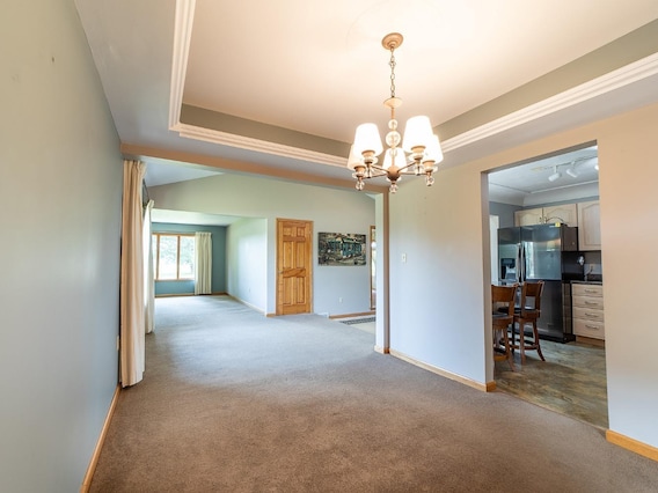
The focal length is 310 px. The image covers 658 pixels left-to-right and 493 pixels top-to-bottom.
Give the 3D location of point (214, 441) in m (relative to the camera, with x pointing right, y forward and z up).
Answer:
(-0.79, 2.10, -1.35)

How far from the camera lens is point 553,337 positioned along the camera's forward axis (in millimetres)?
5075

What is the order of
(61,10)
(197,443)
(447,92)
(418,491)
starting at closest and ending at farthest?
(61,10)
(418,491)
(197,443)
(447,92)

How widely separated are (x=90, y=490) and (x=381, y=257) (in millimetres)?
3515

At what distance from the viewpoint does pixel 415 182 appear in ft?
12.6

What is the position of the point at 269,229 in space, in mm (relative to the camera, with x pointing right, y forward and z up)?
(-1360, 6928, 379)

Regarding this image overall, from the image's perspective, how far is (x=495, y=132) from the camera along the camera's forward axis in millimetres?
2560

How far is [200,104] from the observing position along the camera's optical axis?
257 cm

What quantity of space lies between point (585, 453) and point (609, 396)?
450 millimetres

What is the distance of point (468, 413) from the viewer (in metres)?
2.61

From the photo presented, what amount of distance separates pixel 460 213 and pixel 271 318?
4450 mm

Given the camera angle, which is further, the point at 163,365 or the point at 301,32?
the point at 163,365

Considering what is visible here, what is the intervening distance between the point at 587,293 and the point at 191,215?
823 cm

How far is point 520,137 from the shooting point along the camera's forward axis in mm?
2646

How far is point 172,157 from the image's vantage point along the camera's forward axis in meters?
2.85

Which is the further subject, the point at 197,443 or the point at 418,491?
the point at 197,443

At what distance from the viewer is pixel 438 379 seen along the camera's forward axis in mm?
3348

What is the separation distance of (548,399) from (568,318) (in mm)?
2792

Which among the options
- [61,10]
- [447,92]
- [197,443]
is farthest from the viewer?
[447,92]

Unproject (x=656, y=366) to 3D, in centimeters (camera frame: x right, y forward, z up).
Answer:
(208, 208, -76)

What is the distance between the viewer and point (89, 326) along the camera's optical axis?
1694 mm

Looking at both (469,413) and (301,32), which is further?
(469,413)

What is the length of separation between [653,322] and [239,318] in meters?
5.87
